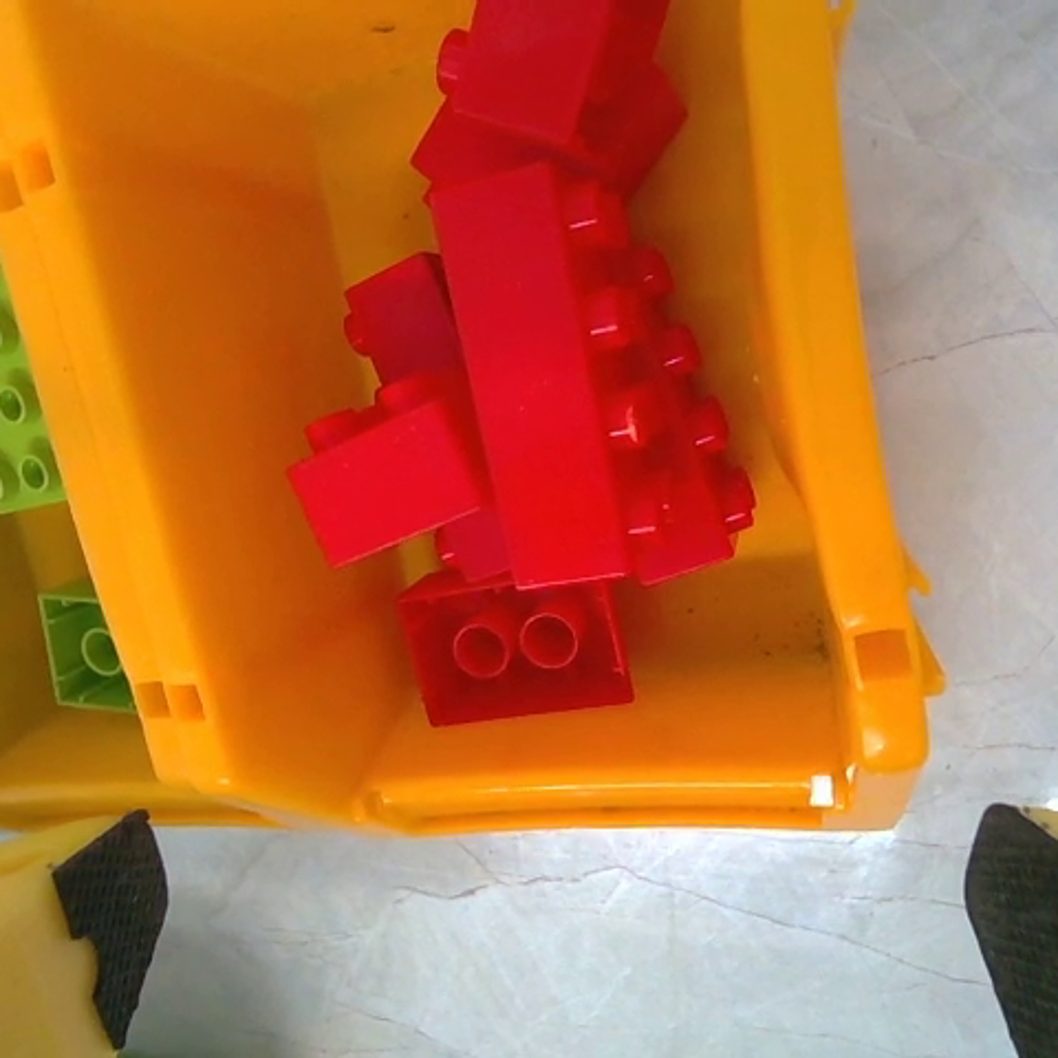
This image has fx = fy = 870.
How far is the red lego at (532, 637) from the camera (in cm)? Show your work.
Physical span ≈ 4.7 cm
Edges: (413, 652), (617, 627)
Span in the image = √((617 - 413)² + (652 - 627)²) = 206 px
Depth = focal length × physical span / span in the image = 870 × 4.7 / 206 = 19.8 cm
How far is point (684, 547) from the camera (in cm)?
16.5
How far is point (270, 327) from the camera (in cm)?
17.5
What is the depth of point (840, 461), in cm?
11.2
